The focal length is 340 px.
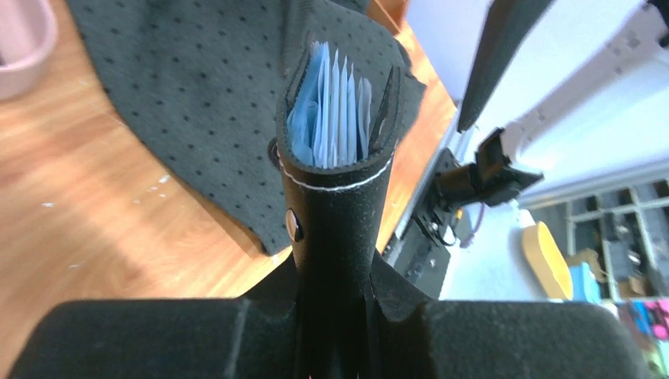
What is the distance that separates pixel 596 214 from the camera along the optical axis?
14.992 ft

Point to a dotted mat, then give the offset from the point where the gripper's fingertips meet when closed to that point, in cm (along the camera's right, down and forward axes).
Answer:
[197, 95], offset (-11.6, -9.9, 12.8)

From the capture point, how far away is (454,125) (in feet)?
2.271

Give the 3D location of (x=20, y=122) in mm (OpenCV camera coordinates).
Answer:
(-195, -43, 205)

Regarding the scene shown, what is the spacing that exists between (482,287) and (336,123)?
1.928 feet

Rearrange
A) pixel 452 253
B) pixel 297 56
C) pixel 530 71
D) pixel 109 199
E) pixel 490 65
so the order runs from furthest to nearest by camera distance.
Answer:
1. pixel 530 71
2. pixel 452 253
3. pixel 297 56
4. pixel 109 199
5. pixel 490 65

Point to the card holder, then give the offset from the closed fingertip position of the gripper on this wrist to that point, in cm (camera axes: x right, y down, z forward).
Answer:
(334, 214), offset (0.0, -1.4, -8.4)

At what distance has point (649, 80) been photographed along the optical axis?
290 millimetres

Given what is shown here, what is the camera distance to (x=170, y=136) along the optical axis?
0.872ft

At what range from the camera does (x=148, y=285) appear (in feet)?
0.755

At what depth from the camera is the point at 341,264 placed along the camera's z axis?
76mm

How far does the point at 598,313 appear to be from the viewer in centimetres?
3.4

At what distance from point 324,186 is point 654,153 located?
84.3 cm

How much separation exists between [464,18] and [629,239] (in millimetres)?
4761

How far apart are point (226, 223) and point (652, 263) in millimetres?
4954

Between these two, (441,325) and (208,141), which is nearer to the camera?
(441,325)

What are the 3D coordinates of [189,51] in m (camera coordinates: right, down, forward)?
(-0.121, -0.113, 0.270)

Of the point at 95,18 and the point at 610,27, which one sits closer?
the point at 95,18

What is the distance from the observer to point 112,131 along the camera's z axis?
0.240m
